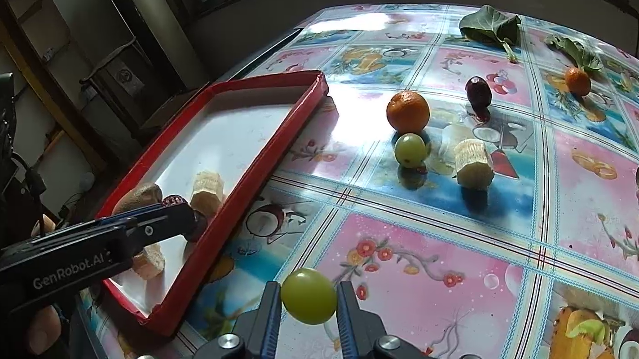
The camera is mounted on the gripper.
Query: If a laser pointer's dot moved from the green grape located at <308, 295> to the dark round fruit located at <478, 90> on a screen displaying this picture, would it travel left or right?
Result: Right.
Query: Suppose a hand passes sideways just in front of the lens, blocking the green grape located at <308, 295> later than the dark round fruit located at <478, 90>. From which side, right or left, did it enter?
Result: Right.
